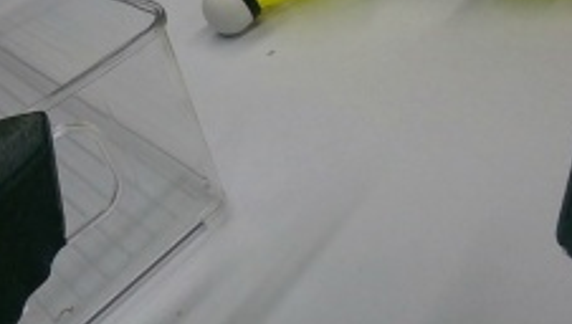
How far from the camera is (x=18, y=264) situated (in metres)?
0.078

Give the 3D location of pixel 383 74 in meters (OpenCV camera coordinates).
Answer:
(0.042, -0.038, 0.240)

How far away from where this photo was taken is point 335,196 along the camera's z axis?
196 millimetres

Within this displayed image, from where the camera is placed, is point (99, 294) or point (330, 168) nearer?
point (99, 294)

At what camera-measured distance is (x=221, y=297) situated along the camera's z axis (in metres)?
0.174

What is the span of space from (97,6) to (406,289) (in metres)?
0.130

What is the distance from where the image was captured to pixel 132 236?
193 millimetres

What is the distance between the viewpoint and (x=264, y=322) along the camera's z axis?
0.541ft

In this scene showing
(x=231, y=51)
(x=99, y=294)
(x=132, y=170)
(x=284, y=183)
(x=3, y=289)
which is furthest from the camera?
(x=231, y=51)

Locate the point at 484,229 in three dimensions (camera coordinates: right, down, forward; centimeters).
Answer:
(6.3, 2.1, 17.6)

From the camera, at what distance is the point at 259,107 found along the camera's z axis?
23.9 centimetres

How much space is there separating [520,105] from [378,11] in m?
0.095

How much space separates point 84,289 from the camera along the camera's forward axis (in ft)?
0.600

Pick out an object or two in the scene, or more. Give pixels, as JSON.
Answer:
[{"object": "clear plastic tray", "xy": [153, 87]}]

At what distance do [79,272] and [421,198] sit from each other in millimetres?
121

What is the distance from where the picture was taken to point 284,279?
0.175 meters

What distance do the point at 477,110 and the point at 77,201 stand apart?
160mm

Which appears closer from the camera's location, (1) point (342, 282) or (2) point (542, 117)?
(1) point (342, 282)
